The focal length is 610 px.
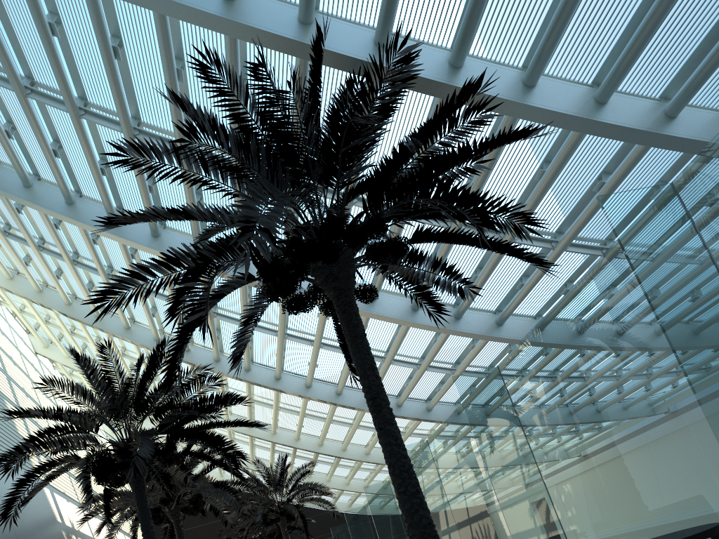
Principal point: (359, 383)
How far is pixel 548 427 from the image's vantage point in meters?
5.55

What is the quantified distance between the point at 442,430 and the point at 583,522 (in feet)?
9.80

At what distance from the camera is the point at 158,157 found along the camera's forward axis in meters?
6.24

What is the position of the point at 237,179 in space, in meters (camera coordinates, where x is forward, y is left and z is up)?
(6.23, 1.24, 2.08)

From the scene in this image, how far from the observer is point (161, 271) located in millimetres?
6641

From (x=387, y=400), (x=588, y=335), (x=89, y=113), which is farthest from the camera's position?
(x=89, y=113)

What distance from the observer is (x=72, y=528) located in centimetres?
1596

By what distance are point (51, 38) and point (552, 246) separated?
8.53 meters

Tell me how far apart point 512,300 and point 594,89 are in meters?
5.21

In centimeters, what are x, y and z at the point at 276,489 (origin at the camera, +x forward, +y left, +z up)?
(2498, 337, -433)

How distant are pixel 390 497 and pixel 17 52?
975cm

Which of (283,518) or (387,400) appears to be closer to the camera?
(387,400)

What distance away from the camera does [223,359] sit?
1867 centimetres

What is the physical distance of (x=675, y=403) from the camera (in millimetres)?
3970

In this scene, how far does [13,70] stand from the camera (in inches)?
386

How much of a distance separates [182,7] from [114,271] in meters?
9.93

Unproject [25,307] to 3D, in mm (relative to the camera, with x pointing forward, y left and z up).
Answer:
(21626, 11795, 2697)

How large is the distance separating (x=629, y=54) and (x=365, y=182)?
341 cm

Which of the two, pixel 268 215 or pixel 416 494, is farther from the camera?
pixel 416 494

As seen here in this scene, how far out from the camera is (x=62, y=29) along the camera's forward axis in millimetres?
9123

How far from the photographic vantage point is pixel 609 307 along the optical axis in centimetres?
437

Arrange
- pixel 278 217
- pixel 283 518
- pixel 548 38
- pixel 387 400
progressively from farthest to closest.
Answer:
1. pixel 283 518
2. pixel 548 38
3. pixel 387 400
4. pixel 278 217
